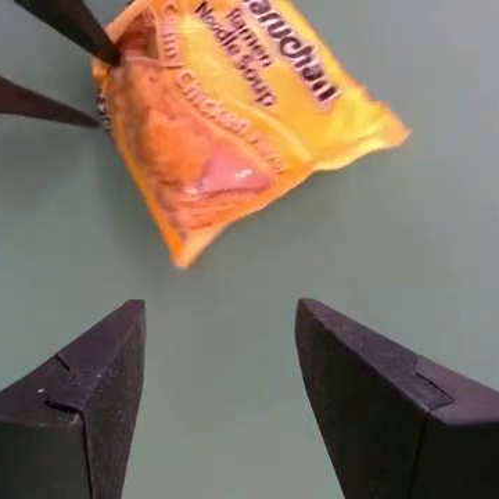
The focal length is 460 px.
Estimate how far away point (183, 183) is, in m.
0.22
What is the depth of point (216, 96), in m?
0.22
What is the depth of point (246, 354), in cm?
24.1
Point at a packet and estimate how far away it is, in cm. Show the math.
Position in the image: (232, 125)
Edge pixels: (122, 156), (322, 40)
Size in pixels = √((322 - 122)² + (156 - 40)²) = 231 px
True size ≈ 11.5 cm
Depth = focal length × true size / size in pixels = 460 × 11.5 / 231 = 22.9 cm
